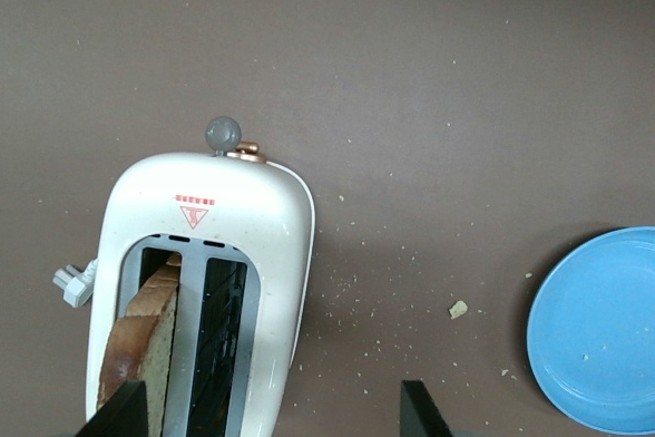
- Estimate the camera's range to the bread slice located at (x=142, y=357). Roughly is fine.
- 22cm
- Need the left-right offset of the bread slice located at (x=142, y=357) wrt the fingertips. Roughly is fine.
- 7cm left
